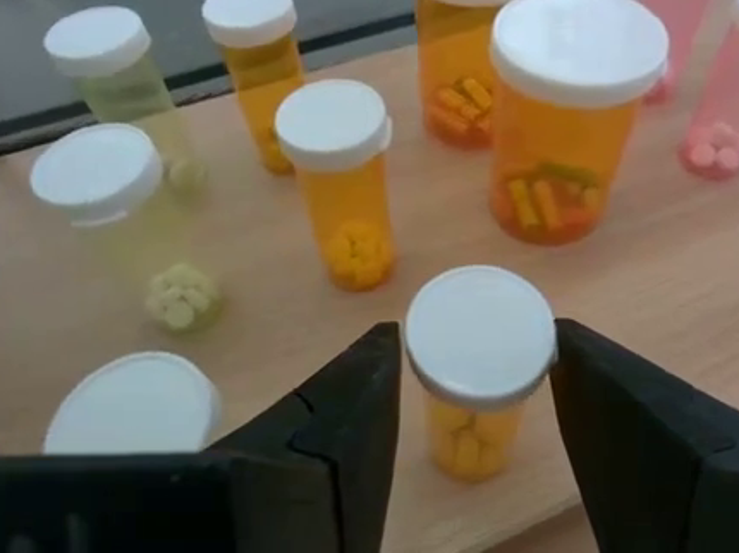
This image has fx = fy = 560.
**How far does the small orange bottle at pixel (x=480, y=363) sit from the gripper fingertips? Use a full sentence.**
The distance from the fingertips to the small orange bottle at pixel (x=480, y=363) is 0.013 m.

